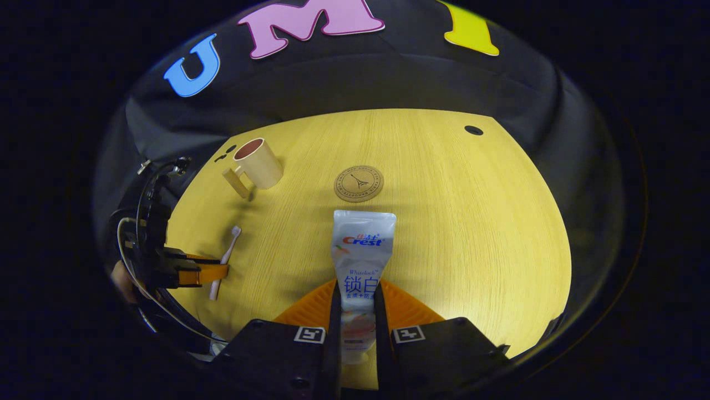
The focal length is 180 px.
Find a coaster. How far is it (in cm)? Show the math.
Position in the image: (359, 183)
Endpoints: (335, 184), (382, 184)
Apparent span = 382 - 335 = 47 px
Actual span ~ 8.5 cm
Distance from the camera = focal length * actual span / apparent span = 180 * 8.5 / 47 = 32.6 cm
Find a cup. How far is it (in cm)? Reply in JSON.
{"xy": [256, 164], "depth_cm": 29.8}
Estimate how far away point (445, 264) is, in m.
0.20
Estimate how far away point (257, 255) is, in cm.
25.6
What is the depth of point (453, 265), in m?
0.20
